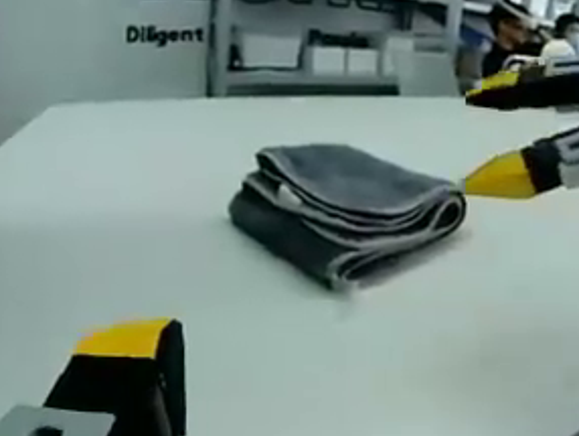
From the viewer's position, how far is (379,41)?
3.001m

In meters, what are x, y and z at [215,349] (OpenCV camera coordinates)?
(-0.052, 0.087, 0.274)

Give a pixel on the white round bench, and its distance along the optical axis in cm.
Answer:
[57, 240], 39.3 cm

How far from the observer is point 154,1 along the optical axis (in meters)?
2.450

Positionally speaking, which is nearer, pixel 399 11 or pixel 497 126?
pixel 497 126

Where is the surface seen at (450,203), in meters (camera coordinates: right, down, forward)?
(0.155, -0.012, 0.397)

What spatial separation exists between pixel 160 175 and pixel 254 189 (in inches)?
8.46

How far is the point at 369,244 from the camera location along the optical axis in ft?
1.117

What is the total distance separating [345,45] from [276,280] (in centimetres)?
295.1

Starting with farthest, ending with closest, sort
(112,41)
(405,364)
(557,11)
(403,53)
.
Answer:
(557,11) → (112,41) → (403,53) → (405,364)

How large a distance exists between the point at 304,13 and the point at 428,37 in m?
0.948

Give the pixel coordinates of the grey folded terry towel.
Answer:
[347,207]

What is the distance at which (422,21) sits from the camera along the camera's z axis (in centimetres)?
303.8

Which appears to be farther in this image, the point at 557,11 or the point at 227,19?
the point at 557,11

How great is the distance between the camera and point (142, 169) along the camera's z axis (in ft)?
1.981

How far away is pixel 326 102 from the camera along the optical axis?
47.19 inches

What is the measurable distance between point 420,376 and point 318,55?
258.2 cm

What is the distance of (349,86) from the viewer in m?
2.940

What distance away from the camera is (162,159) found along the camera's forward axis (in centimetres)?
65.4
